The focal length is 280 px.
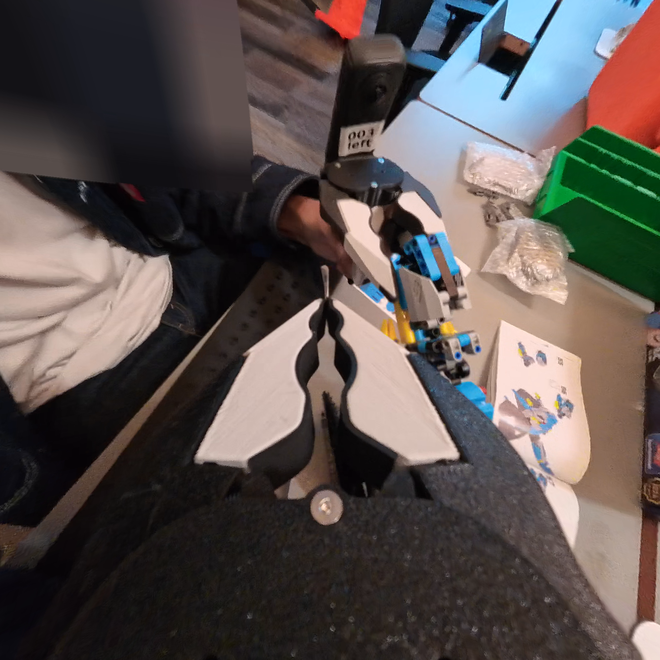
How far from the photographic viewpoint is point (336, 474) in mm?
312

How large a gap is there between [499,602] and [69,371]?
0.438 meters

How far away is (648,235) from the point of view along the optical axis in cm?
40.2

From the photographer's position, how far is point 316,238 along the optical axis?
0.325m

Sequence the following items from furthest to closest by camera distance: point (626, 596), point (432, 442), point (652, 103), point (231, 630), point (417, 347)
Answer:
point (652, 103), point (626, 596), point (417, 347), point (432, 442), point (231, 630)

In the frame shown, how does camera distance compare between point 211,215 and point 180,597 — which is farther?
point 211,215

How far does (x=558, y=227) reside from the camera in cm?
45.6

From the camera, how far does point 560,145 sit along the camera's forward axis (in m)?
0.628

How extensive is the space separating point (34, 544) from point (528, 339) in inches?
24.27

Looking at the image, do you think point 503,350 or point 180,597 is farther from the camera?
point 503,350

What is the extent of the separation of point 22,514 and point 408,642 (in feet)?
1.204

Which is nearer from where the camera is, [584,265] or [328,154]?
[328,154]

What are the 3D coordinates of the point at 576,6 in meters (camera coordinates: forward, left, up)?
(0.981, -0.874, 1.148)

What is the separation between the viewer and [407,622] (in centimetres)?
3.9

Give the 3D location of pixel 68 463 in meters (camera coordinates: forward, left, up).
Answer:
(0.329, 0.311, -0.158)

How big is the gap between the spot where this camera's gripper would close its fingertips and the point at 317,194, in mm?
268

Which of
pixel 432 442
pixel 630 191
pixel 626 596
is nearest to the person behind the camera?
pixel 432 442

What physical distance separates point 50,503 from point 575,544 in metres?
0.559

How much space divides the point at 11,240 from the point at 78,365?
0.145 metres

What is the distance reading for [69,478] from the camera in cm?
29.3

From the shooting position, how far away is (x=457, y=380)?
20.9 cm

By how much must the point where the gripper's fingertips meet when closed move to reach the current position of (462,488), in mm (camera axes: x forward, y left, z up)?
(-94, -29, -48)

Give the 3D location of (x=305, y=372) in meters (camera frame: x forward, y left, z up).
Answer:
(0.098, 0.009, -0.015)

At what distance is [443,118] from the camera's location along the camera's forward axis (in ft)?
1.998

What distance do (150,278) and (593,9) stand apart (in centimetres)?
171.5

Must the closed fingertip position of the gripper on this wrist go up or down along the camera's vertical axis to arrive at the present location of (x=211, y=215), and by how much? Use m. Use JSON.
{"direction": "up", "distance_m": 0.137}

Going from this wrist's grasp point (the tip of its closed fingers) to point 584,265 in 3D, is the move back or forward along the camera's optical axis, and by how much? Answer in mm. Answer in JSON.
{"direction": "forward", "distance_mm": 342}
